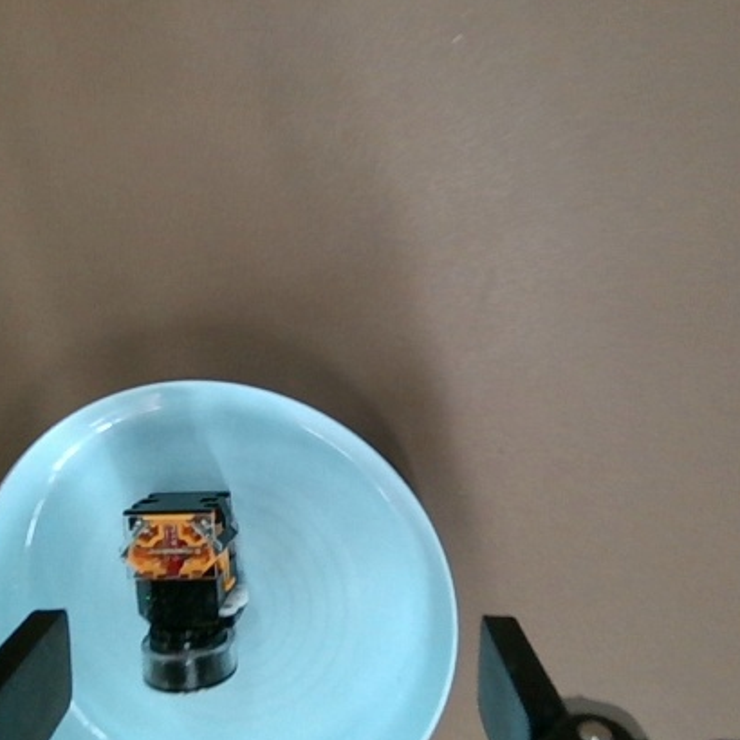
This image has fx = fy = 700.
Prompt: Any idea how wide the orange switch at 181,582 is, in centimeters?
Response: 3.8 cm.

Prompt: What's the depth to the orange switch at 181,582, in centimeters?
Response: 24.1 cm.

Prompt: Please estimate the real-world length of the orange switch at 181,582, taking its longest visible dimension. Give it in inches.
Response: 2.7 in.

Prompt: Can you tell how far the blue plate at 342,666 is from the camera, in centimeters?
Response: 27.3 cm.

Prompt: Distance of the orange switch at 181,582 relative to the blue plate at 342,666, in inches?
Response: 3.0 in.

